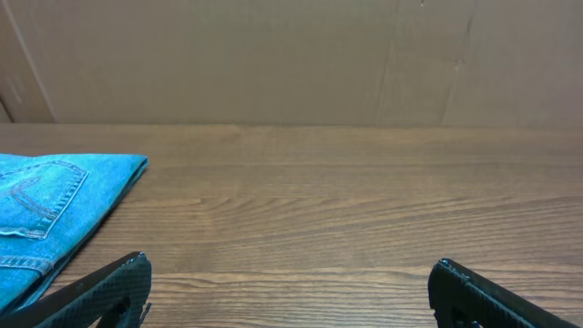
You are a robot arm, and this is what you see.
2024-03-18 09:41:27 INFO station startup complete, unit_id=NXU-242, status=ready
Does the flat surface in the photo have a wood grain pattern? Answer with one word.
Yes
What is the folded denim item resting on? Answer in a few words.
On the wooden surface
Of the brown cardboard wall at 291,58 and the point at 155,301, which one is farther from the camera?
the brown cardboard wall at 291,58
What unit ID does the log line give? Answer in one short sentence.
The unit ID in the log line is NXU-242.
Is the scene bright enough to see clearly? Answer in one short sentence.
Yes, the scene is lit well enough to see clearly.
